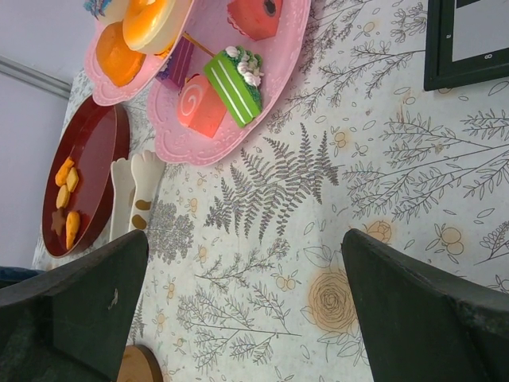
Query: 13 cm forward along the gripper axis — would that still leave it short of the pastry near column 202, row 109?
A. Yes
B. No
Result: A.
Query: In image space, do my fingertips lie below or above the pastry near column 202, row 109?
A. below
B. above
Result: A.
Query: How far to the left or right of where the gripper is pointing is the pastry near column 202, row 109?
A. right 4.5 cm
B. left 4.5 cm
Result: B.
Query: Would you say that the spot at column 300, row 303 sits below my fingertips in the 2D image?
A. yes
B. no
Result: A.
